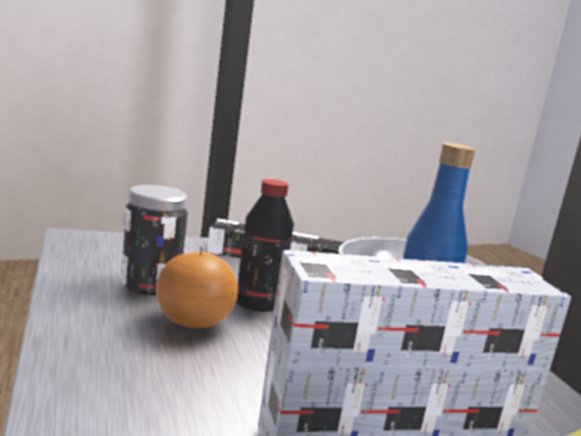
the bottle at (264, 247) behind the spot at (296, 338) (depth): 292 millimeters.
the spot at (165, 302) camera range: 659 millimeters.
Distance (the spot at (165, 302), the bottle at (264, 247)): 130 millimeters.
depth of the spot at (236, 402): 557 millimeters.
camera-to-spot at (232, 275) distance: 680 millimeters.
